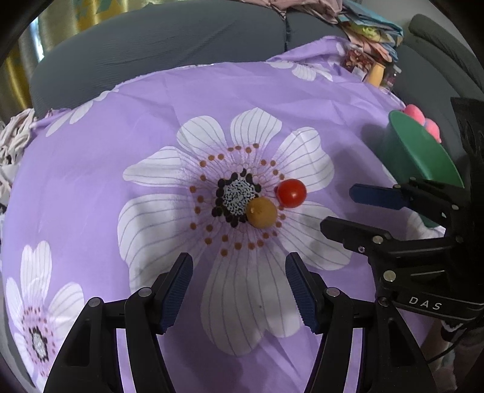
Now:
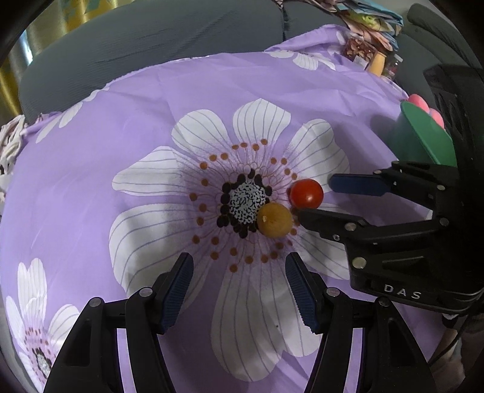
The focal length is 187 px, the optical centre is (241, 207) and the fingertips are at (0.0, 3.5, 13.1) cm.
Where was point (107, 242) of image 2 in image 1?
[115, 225]
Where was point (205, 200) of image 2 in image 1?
[202, 192]
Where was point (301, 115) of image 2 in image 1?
[293, 123]
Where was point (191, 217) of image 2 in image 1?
[189, 207]
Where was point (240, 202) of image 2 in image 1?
[232, 196]
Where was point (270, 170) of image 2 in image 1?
[260, 171]
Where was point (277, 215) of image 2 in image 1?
[263, 208]
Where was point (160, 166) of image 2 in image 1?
[165, 162]
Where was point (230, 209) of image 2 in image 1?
[223, 201]
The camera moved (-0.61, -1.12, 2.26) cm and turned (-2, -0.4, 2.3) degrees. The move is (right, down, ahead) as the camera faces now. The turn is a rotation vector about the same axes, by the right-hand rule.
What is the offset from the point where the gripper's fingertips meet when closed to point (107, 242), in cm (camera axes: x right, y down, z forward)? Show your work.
Same point in image 1: (115, 225)
Lens distortion: too large to triangulate
Depth: about 11.2 cm
Right of the camera: about -10.0 cm
Down from the camera: about 2.6 cm
From the fingertips = (right, down, depth) - fingertips = (-10.0, 2.6, 11.2) - (0.0, 3.5, 13.1) = (-10.0, -0.9, -1.9) cm
Between the fingers? no
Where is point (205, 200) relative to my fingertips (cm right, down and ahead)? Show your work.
Same point in image 1: (202, 192)
Lens distortion: small
With the camera's turn undone = (202, 192) rotated by (2, 0.4, -2.3) degrees = (203, 187)
Parallax in y = 187 - 200 = -13 px
Pixels from centre = 187 - 207 = -20 px
Depth = (focal length * move down - pixels from centre * move ahead) / parallax = (187 * (-1.12) - (-20) * 2.26) / (-13) = (-209.44 - (-45.2)) / (-13) = -164.24 / (-13) = 12.6 cm
Right of the camera = (x - centre x) * depth / focal length = (205 - 241) * 12.6 / 187 = -2.4 cm
Down from the camera = (y - centre y) * depth / focal length = (200 - 207) * 12.6 / 187 = -0.5 cm
From the fingertips = (right, down, depth) - fingertips = (-2.4, -0.5, 12.6) - (0.0, 3.5, 13.1) = (-2.4, -4.0, -0.5) cm
Between the fingers? no
